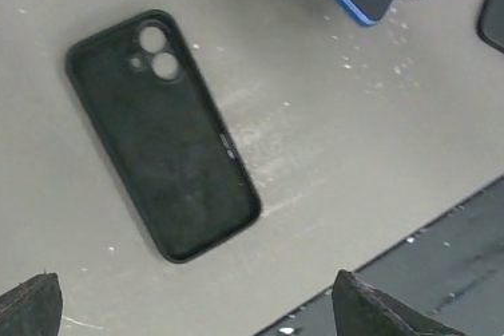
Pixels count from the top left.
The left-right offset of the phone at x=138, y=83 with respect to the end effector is 1.4 inches left.
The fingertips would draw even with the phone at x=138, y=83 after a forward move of 7.7 inches.
